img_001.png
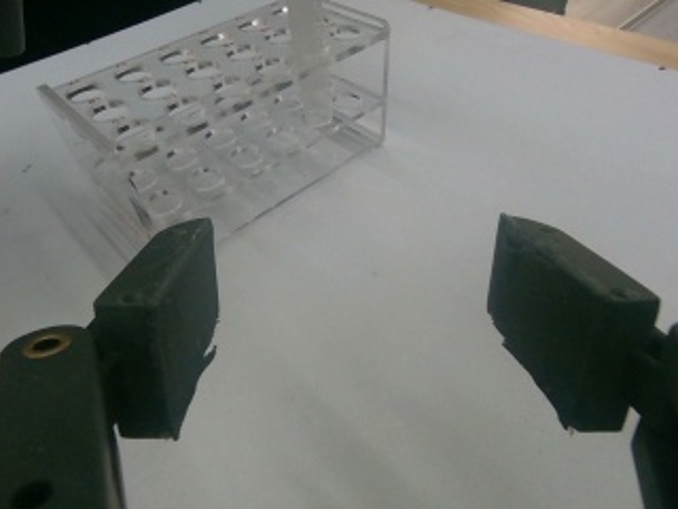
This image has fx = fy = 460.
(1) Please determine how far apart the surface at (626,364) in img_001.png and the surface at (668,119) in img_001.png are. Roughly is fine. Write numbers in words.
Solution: Two hundred ninety-two millimetres.
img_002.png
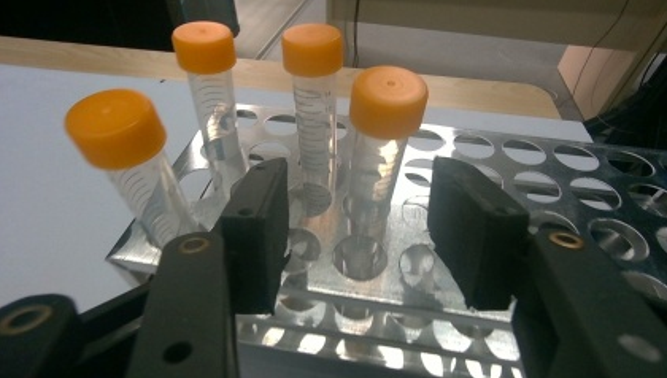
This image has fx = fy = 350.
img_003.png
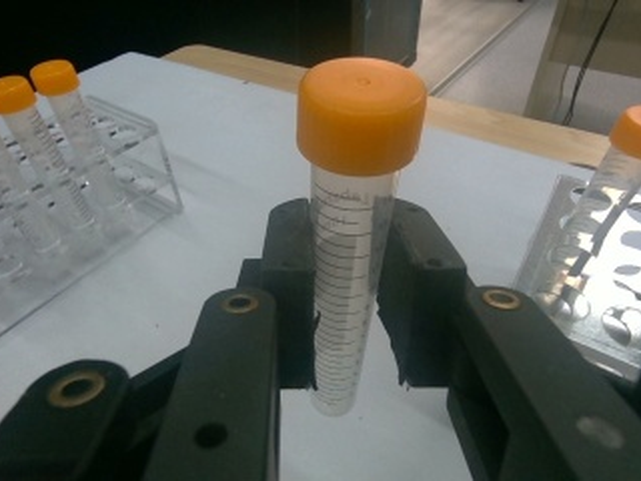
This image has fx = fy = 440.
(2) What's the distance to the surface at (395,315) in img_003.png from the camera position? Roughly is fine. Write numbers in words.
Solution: Eighty-six millimetres.
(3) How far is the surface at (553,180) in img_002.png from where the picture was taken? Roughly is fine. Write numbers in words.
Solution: One hundred forty-nine millimetres.
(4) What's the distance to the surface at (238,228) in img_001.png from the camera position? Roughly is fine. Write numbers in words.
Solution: Two hundred thirty-eight millimetres.
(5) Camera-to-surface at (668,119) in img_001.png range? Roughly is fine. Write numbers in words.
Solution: Two hundred ninety-five millimetres.
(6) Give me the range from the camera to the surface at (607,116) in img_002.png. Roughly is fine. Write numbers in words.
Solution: One thousand one hundred twenty-one millimetres.
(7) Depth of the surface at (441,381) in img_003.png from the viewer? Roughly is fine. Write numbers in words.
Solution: Eighty-three millimetres.
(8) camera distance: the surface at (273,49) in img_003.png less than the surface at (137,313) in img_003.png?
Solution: No.
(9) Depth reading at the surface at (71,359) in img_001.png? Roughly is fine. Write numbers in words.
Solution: Sixty-three millimetres.
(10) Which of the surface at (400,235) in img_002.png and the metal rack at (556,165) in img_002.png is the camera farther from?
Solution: The metal rack at (556,165) in img_002.png.
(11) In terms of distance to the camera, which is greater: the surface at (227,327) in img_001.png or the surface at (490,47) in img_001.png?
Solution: The surface at (490,47) in img_001.png.
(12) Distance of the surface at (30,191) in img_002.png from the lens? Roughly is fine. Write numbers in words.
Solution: Two hundred forty millimetres.
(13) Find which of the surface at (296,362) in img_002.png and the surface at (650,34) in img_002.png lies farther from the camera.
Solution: The surface at (650,34) in img_002.png.
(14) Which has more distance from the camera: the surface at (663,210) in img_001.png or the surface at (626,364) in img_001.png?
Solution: The surface at (663,210) in img_001.png.
